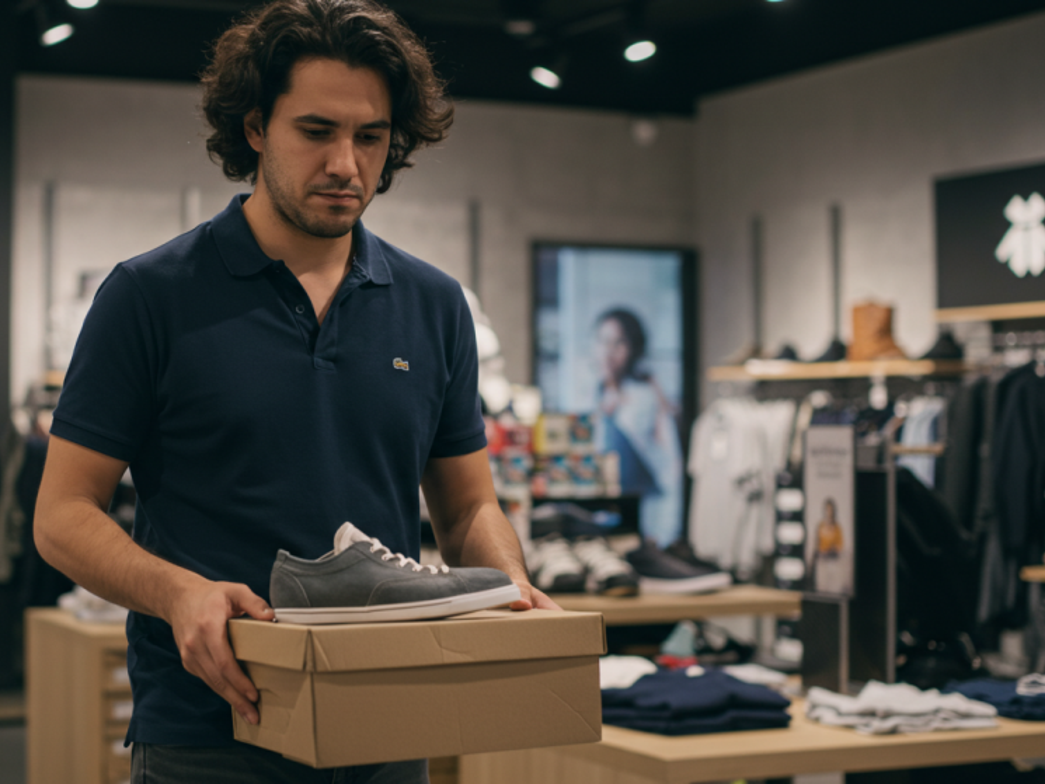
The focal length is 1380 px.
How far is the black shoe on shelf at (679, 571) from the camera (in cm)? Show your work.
Opposite edges: (628, 553), (721, 589)
Actual size across the view: about 33.5 cm
Size in the image = sqrt((721 - 628)^2 + (589 - 553)^2) = 100 px
Distance from the camera = focal length * actual size / size in the image = 1380 * 33.5 / 100 = 462.3 cm
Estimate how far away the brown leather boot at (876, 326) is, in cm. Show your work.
Opposite edges: (871, 299), (871, 360)
Actual size across the view: about 33.0 cm
Size in the image = 360 - 299 = 61 px
Distance from the camera = focal length * actual size / size in the image = 1380 * 33.0 / 61 = 746.6 cm
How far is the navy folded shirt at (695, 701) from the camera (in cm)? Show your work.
Opposite edges: (601, 702), (790, 702)
Actual size across the view: about 38.9 cm
Size in the image = 790 - 601 = 189 px
Distance from the camera = focal length * actual size / size in the image = 1380 * 38.9 / 189 = 284.0 cm
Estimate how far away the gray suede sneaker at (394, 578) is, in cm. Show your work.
Opposite edges: (268, 589), (520, 589)
Actual size across the view: about 23.8 cm
Size in the image = 520 - 268 = 252 px
Distance from the camera = focal length * actual size / size in the image = 1380 * 23.8 / 252 = 130.3 cm
